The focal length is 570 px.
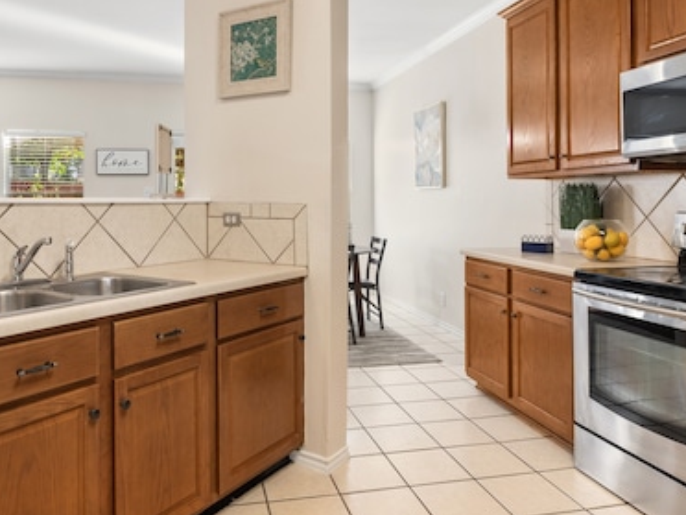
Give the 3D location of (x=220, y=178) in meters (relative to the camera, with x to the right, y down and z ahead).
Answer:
(-0.61, -0.39, 2.71)

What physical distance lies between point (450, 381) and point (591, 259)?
1.26m

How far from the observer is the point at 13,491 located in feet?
4.50

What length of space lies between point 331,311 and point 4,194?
511 centimetres

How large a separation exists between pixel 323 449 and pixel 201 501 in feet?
2.15

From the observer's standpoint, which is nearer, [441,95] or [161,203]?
[161,203]

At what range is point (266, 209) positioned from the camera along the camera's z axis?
258 centimetres

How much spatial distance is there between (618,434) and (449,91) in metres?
3.35

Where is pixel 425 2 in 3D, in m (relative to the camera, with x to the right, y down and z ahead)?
(0.59, -1.87, 4.09)

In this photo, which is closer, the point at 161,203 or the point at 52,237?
the point at 52,237

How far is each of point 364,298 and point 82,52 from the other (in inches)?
145

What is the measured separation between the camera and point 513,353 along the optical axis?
308 centimetres

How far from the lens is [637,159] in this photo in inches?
104

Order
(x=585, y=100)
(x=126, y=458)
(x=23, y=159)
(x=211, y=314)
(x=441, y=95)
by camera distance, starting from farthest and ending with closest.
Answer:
(x=23, y=159) → (x=441, y=95) → (x=585, y=100) → (x=211, y=314) → (x=126, y=458)

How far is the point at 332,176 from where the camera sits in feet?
7.94

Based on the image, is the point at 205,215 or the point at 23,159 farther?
the point at 23,159

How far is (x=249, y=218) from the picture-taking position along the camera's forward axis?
2.63 m

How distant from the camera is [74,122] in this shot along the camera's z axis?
20.2 feet

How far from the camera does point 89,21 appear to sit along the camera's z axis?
440cm

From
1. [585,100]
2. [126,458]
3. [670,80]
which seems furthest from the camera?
[585,100]

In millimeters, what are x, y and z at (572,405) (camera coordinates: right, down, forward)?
(998, 639, 2663)

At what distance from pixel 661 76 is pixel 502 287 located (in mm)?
1236

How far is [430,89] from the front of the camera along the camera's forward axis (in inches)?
209
